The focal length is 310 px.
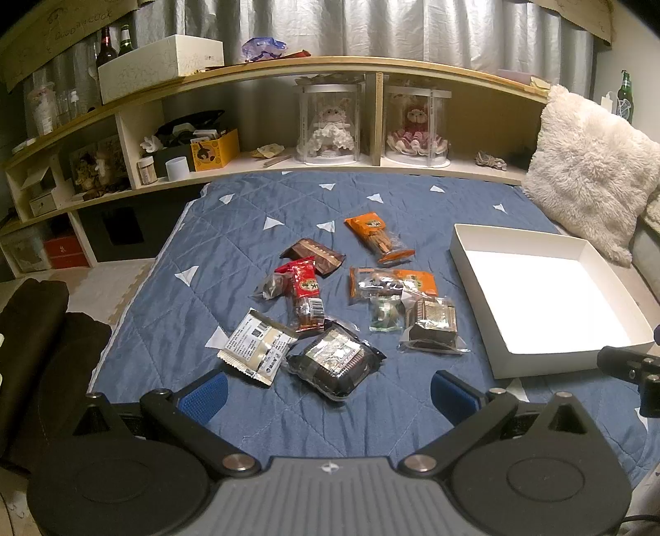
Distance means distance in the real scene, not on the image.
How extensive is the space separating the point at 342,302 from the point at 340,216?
0.22 m

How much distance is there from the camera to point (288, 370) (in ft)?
1.09

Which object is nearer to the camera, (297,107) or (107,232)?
(297,107)

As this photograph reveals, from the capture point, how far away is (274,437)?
0.28 meters

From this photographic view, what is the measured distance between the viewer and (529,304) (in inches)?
16.17

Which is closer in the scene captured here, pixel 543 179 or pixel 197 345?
pixel 197 345

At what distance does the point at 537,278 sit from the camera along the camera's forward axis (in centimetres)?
45.4

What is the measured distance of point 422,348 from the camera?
14.24 inches

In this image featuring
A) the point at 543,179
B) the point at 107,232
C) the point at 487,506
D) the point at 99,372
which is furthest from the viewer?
the point at 107,232

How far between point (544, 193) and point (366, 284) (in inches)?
23.17

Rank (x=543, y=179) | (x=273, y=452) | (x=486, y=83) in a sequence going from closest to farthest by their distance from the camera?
(x=273, y=452)
(x=486, y=83)
(x=543, y=179)

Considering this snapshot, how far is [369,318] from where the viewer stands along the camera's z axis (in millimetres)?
401

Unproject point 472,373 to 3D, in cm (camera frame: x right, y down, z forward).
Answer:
(17.0, 8.6, 33.4)

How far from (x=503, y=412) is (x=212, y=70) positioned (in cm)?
82.4

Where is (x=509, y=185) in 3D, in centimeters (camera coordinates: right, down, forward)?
(51.4, -33.1, 73.1)

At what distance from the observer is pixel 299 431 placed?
285 mm

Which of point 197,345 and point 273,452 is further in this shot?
point 197,345

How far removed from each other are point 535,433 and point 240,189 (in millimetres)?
709

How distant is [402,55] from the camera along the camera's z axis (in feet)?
2.48

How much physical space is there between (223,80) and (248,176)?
26.9cm

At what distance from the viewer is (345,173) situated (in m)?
0.71

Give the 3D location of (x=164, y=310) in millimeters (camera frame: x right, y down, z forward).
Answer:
(-230, 13, 385)

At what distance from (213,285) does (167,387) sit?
0.17 metres
